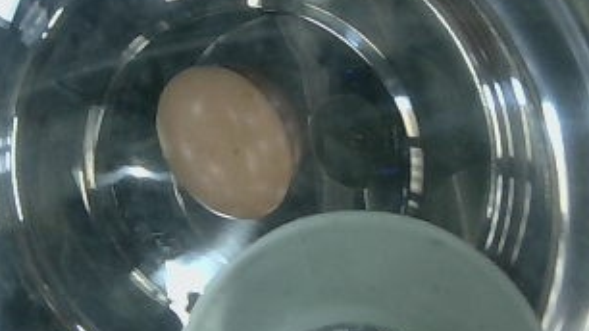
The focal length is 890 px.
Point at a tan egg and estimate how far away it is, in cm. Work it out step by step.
Position in the image: (226, 137)
Edge pixels: (167, 84), (283, 199)
Size in the image = sqrt((283 - 167)^2 + (199 - 84)^2) = 163 px
Physical size ≈ 5.5 cm
Depth = focal length * physical size / size in the image = 890 * 5.5 / 163 = 30.0 cm
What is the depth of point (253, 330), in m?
0.153
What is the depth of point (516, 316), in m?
0.161
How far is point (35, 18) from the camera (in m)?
0.226
